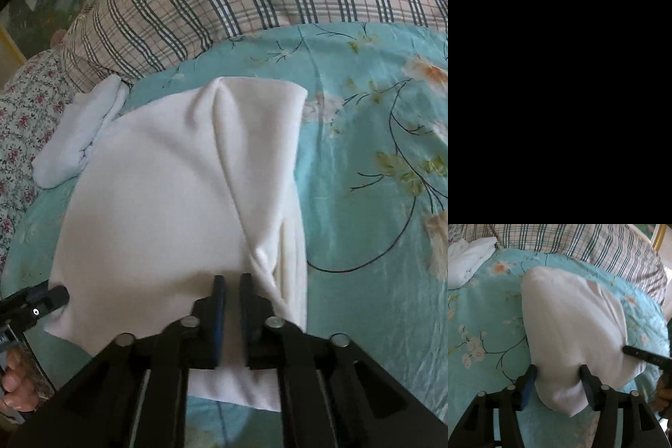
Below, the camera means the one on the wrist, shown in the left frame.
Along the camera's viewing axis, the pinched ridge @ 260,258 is 0.12 meters out.
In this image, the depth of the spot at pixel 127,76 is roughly 0.45 meters.
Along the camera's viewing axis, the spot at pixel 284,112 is 0.14 meters out.
